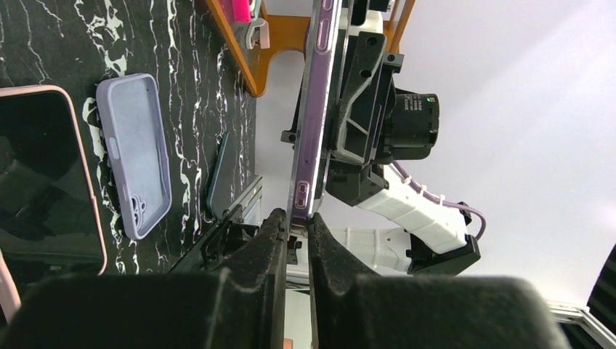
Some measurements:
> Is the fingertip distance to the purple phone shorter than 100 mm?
yes
